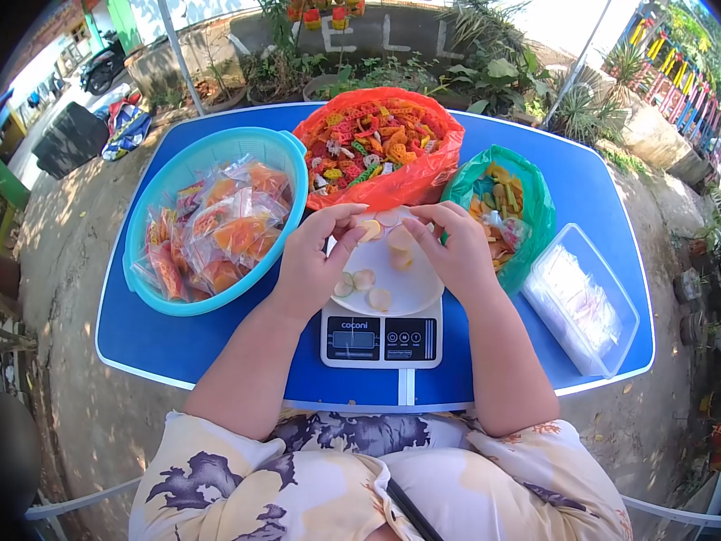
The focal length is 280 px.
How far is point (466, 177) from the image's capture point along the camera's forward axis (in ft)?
1.250

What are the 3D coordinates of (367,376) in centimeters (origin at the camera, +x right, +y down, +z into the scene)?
(0.8, 13.9, 34.5)

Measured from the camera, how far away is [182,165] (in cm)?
39.0

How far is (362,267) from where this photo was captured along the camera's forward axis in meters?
0.361

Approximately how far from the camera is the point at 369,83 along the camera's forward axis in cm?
109.4

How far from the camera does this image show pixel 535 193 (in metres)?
0.381

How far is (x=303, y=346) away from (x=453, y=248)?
229mm

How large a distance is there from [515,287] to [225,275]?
0.409 meters

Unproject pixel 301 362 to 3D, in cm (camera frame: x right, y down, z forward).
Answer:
(-8.0, 12.2, 35.3)

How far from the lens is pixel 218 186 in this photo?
369 mm

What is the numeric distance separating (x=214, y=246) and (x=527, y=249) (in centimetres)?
44.9

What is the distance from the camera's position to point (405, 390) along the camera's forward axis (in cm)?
34.3

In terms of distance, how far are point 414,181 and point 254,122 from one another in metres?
0.493

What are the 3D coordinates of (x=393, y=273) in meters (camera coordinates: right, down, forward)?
(0.042, 0.003, 0.353)

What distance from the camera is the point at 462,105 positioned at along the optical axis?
4.987ft

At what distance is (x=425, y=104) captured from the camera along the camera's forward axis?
0.426m

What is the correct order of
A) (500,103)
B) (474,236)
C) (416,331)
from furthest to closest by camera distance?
(500,103) → (416,331) → (474,236)

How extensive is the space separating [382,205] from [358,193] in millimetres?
38

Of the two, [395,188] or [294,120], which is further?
[294,120]

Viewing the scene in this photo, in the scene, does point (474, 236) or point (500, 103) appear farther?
point (500, 103)

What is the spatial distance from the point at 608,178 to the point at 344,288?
2.503 feet

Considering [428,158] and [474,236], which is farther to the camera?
[428,158]

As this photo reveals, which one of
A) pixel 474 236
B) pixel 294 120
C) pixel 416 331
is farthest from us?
pixel 294 120
